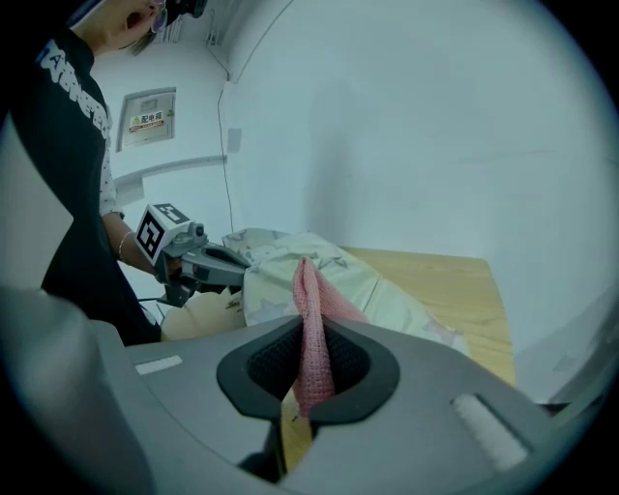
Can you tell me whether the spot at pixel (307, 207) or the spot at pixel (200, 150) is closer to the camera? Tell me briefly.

It's the spot at pixel (307, 207).

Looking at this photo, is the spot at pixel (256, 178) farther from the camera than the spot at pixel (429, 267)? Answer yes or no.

yes

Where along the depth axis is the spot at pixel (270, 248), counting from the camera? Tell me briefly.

262 mm.

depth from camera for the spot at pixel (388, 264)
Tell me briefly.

Depth: 358 mm.

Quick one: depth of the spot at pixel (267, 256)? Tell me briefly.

It's about 243 mm away.

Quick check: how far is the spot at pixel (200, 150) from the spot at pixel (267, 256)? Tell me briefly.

Roughly 1194 mm.

